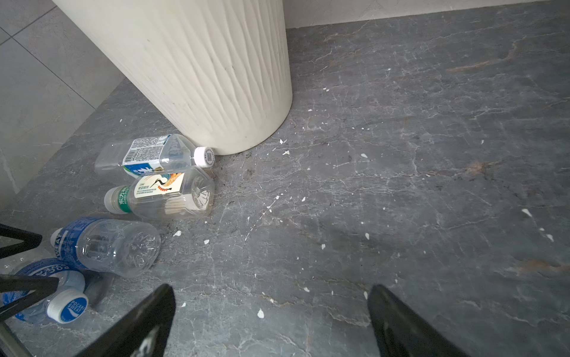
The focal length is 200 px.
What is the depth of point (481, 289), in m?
0.180
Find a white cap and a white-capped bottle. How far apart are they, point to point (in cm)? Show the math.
White cap: pixel (68, 304), depth ≈ 23.6 cm
White-capped bottle: pixel (127, 159), depth ≈ 30.4 cm
Difference across the image ≈ 16.8 cm
Depth difference = 30.4 - 23.6 = 6.8 cm
Total distance = √(difference across the image² + depth difference²) = √(16.8² + 6.8²) = 18.1 cm
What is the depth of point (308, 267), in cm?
22.6
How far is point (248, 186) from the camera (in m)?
0.301
